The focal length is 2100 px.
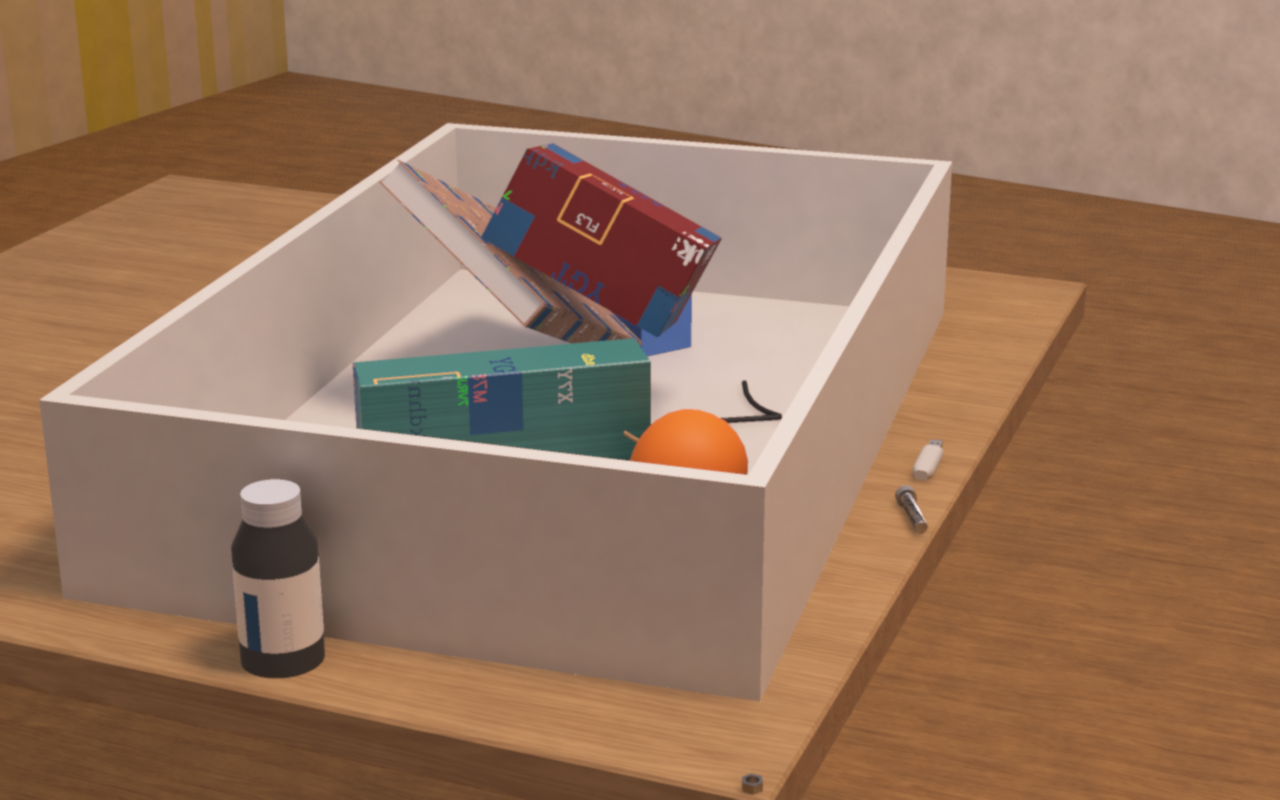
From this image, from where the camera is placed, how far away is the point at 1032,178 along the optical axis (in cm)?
426.9

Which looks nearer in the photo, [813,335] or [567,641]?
[567,641]

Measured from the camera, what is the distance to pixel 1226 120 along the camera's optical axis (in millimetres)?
4023

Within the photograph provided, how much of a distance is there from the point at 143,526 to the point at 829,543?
38.8 cm

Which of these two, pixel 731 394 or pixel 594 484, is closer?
pixel 594 484

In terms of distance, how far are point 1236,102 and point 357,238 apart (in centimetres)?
288.5

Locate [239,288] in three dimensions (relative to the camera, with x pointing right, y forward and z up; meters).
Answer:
(-0.251, 1.316, 0.070)

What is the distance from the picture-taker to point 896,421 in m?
1.405

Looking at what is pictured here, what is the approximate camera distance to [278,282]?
1.370 meters

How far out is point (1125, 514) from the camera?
2.833m

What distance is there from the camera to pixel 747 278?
63.88 inches

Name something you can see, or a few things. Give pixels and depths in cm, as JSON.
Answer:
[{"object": "bolt", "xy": [911, 507], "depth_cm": 125.8}, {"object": "bottle", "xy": [277, 583], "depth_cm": 106.9}]

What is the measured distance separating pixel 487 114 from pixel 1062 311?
332.8cm

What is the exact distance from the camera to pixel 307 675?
1.093 metres

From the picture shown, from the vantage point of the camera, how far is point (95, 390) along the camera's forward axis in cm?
116.1

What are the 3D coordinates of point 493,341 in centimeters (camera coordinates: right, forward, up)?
(-10.7, 153.8, 4.3)

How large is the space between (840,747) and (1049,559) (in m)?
0.550

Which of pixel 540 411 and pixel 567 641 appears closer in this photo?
pixel 567 641
